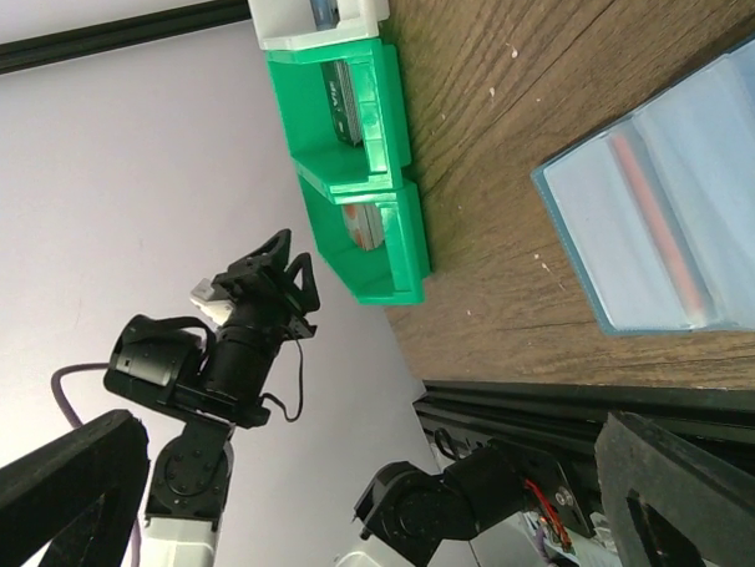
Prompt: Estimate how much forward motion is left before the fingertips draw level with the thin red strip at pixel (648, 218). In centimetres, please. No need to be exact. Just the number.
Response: 13

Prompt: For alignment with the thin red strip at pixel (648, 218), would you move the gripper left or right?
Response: right

